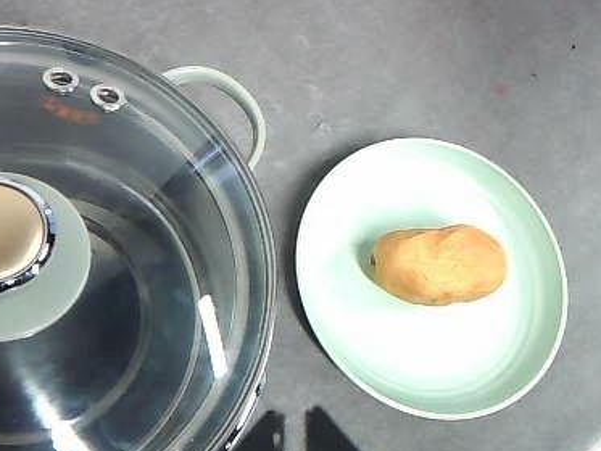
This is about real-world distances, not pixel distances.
d(pixel [471, 15], pixel [339, 76]) - 141 mm.
closest between pixel [84, 126] and pixel [274, 131] - Pixel [84, 126].
depth reading for pixel [373, 111] - 571 mm.
pixel [339, 76] depth from viewpoint - 574 mm.
pixel [290, 324] depth (from camera) - 496 mm.
pixel [414, 182] observed depth - 553 mm.
pixel [471, 15] depth value - 628 mm.
